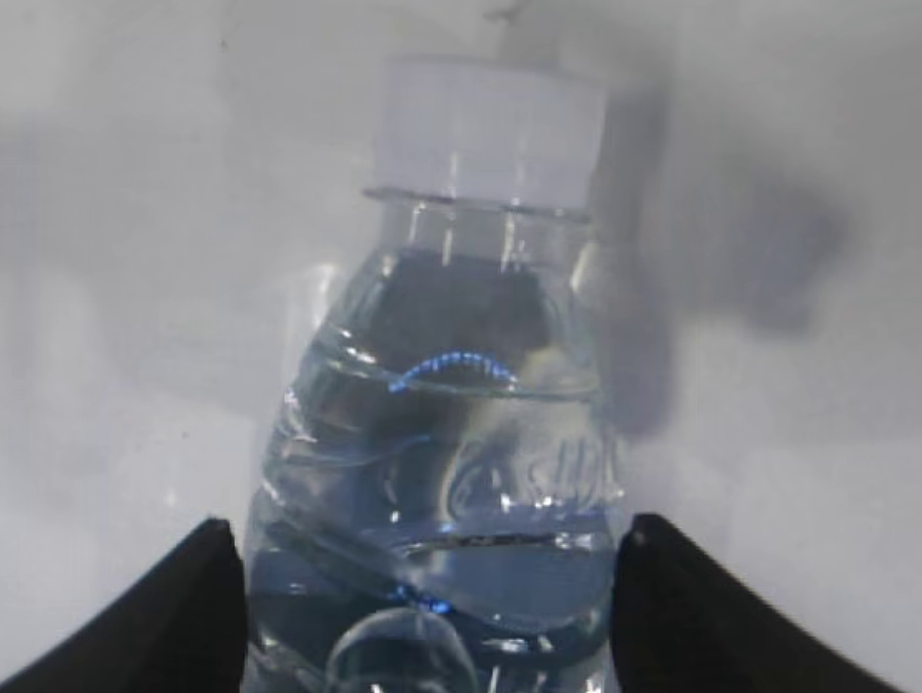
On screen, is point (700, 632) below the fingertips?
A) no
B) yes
B

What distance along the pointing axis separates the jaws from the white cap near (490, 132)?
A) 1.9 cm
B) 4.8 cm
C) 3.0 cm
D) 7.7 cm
B

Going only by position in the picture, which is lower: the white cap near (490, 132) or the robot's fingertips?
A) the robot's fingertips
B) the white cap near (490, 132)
A

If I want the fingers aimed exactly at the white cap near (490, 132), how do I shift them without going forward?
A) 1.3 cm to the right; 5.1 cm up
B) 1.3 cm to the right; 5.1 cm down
A

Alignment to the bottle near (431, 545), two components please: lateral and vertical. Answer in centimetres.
0.1 cm to the right; 0.0 cm down.

